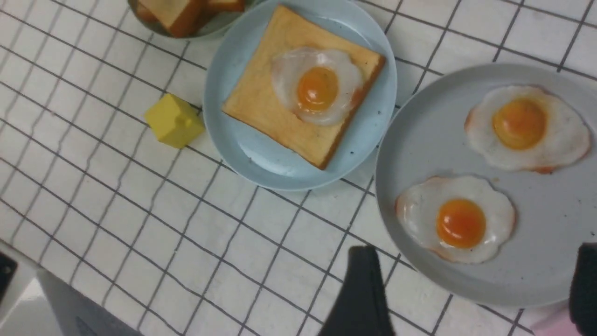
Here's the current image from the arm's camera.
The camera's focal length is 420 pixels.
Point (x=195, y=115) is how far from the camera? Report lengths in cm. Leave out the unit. 43.1
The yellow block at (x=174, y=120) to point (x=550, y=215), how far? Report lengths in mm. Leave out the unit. 334
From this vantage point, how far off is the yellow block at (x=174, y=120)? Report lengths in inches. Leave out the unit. 16.0
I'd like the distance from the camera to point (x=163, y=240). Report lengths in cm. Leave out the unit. 42.8
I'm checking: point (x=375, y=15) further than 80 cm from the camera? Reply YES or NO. NO
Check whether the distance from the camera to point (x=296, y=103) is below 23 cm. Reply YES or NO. NO
